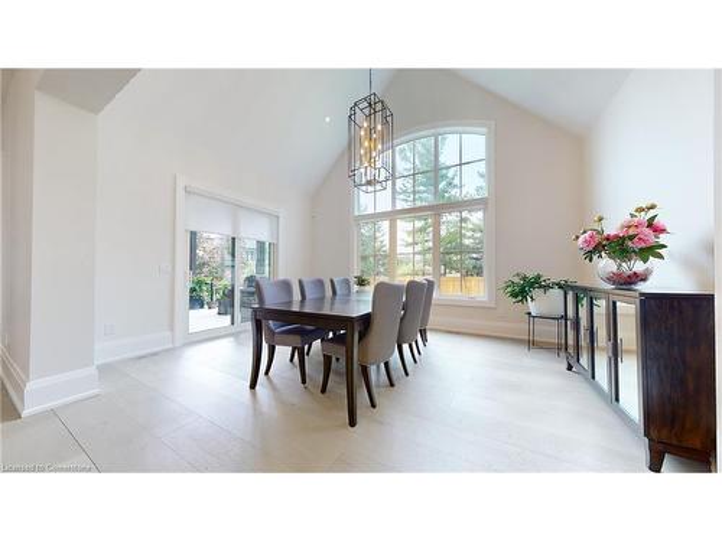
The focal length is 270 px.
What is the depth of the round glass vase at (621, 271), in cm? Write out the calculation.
Edge pixels: (596, 268), (653, 273)
Physical size ~ 36.2 cm
Size in the image = sqrt((653 - 596)**2 + (273 - 268)**2) = 57 px
Distance = focal length * physical size / size in the image = 270 * 36.2 / 57 = 171.5 cm
